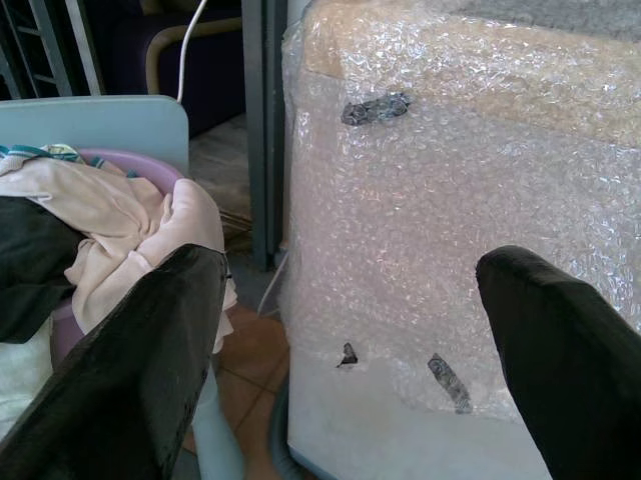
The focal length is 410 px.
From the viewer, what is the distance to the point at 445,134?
30.4 centimetres

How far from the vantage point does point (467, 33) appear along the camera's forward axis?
0.284 meters

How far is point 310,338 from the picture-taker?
18.51 inches

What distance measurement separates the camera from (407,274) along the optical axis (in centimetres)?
35.2

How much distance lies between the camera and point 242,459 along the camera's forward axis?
83.0cm

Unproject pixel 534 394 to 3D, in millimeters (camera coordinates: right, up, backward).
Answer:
(41, -31, -79)

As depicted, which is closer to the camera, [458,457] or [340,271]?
[340,271]

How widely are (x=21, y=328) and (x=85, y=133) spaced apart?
0.384 metres

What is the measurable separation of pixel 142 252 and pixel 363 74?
27.6 centimetres

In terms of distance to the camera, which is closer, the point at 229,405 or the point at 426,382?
the point at 426,382

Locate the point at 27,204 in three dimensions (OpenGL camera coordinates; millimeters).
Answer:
(-314, 32, -435)

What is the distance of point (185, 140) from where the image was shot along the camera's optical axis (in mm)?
687

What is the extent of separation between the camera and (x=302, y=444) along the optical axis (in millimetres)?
778

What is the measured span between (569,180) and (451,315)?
0.458 ft

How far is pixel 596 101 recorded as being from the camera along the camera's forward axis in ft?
0.828

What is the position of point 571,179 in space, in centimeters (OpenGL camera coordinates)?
(16.4, 3.6, -26.7)

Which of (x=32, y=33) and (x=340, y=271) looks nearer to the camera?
(x=340, y=271)

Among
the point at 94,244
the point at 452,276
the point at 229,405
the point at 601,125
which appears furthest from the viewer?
the point at 229,405

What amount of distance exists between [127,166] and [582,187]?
1.884 ft

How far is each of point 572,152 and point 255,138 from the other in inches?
33.14

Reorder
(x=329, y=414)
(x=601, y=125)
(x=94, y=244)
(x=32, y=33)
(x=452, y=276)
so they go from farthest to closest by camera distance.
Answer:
(x=32, y=33) > (x=329, y=414) > (x=94, y=244) > (x=452, y=276) > (x=601, y=125)

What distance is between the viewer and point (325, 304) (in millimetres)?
430
